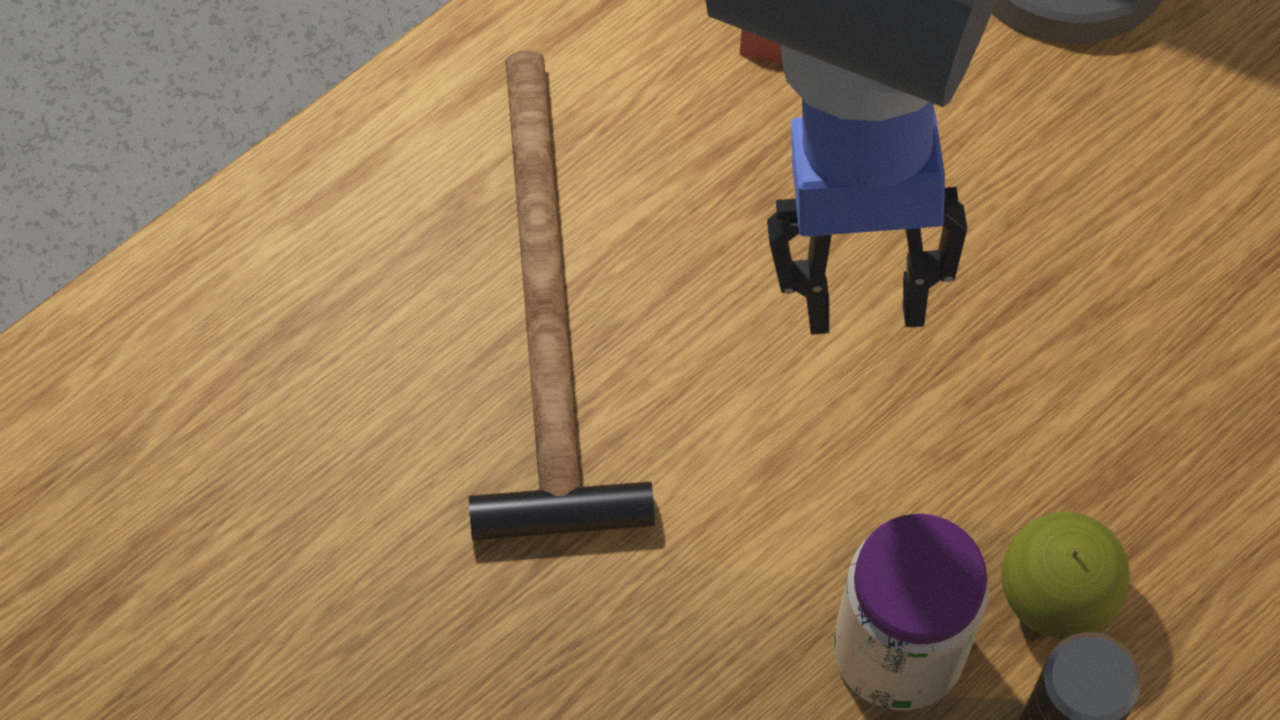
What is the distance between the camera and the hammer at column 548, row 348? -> 1.76 m
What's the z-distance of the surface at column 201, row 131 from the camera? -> 2.58 m
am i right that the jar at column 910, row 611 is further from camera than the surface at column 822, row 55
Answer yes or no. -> yes
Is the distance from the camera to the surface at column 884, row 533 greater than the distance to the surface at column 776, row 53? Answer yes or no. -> no
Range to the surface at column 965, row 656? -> 1.65 m
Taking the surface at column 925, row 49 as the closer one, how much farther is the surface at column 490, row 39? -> 0.59 m
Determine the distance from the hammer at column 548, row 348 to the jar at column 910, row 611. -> 0.31 m
